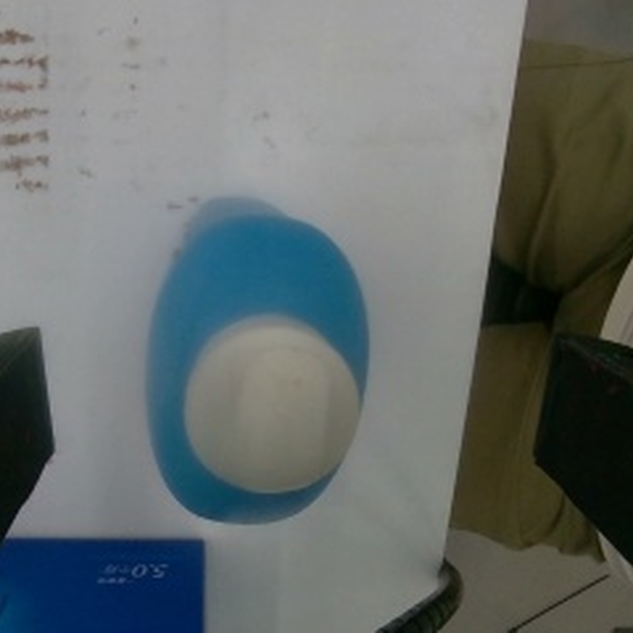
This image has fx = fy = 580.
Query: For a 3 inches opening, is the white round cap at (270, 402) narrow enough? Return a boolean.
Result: True
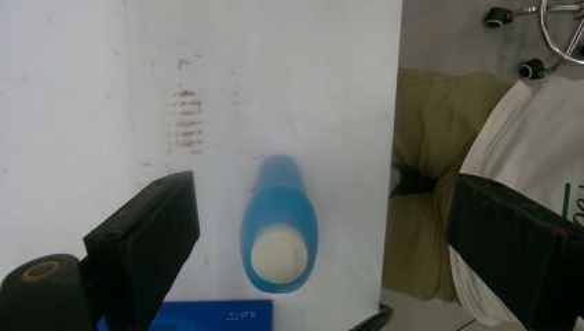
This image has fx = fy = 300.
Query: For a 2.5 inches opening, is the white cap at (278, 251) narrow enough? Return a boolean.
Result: True
